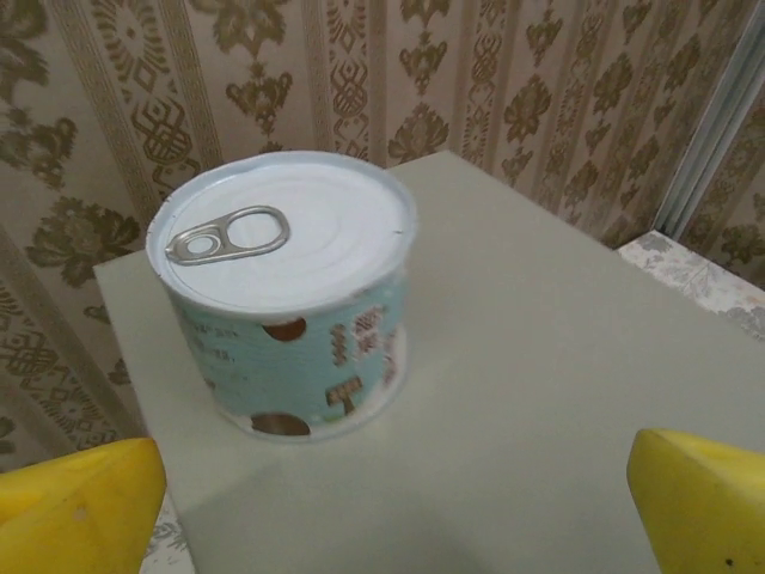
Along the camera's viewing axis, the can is eleven centimetres out.
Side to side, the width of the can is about seven centimetres.
